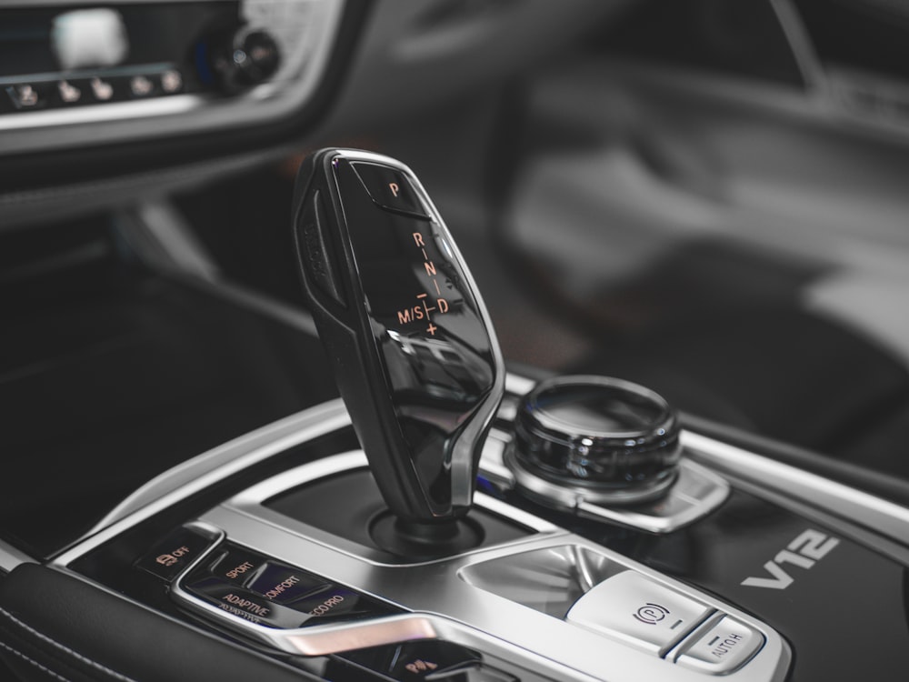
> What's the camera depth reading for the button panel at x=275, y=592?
0.41 m
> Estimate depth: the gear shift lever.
0.40 m
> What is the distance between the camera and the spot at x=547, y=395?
0.48 m
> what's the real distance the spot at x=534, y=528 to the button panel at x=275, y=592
0.08 m
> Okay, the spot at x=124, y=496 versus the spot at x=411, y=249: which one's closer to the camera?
the spot at x=411, y=249
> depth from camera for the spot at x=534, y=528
0.45 m
